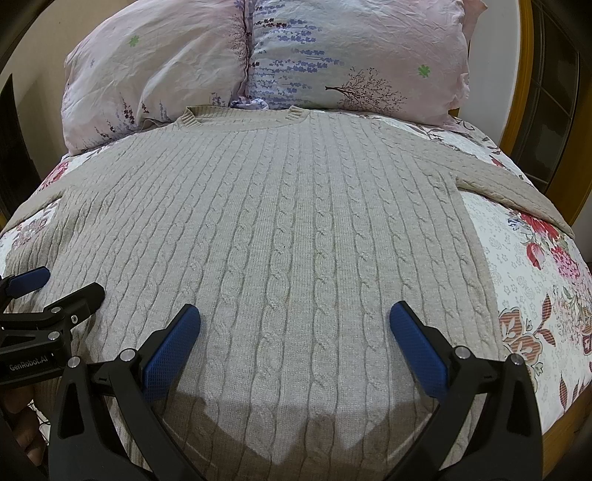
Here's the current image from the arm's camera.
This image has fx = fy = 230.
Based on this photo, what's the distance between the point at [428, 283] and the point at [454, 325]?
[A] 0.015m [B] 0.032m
B

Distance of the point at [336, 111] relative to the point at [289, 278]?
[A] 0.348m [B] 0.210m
A

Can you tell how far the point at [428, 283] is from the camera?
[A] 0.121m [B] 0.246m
A

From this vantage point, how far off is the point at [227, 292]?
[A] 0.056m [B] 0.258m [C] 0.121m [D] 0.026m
C

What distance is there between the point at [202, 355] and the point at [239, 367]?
0.020m.

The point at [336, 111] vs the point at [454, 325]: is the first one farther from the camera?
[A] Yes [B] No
A

